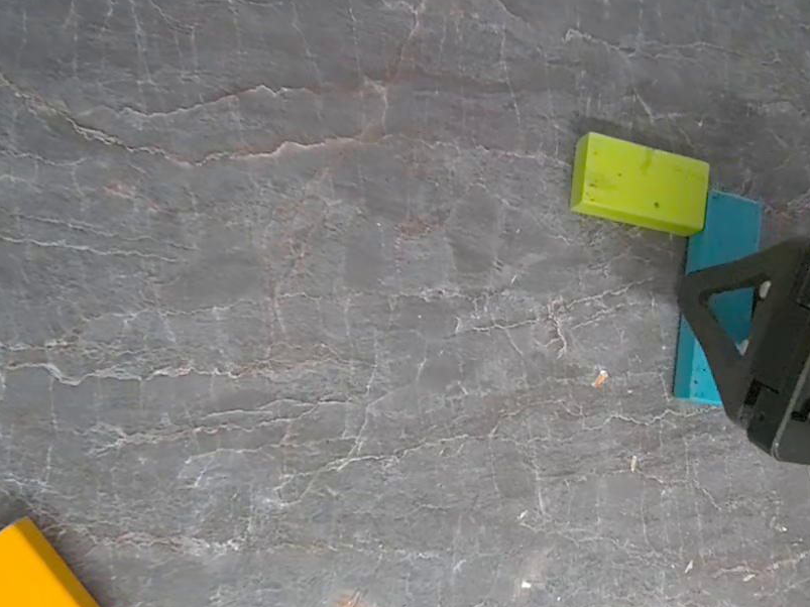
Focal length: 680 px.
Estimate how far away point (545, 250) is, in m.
0.296
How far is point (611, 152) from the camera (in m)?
0.291
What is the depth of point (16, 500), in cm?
23.7
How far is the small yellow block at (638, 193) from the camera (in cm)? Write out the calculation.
Physical span ~ 3.2 cm
Edge pixels: (632, 223), (649, 148)
Span in pixels = sqrt((649 - 632)**2 + (223 - 148)**2) = 77 px
Distance = focal length * physical span / span in pixels = 680 * 3.2 / 77 = 28.3 cm
